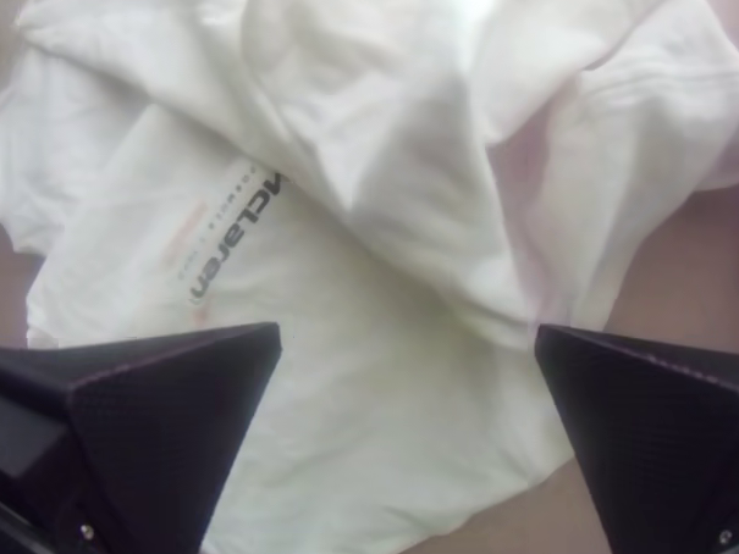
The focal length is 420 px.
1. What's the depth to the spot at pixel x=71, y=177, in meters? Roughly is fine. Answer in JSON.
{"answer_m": 0.22}
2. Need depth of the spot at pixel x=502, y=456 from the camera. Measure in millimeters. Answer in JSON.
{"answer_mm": 164}
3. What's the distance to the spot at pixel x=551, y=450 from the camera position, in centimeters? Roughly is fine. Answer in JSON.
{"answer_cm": 16}
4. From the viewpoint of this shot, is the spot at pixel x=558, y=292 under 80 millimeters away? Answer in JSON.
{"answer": false}
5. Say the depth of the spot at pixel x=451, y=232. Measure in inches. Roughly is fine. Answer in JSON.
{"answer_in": 5}
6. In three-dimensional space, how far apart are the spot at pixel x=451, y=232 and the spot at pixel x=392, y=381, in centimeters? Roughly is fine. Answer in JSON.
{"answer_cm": 8}
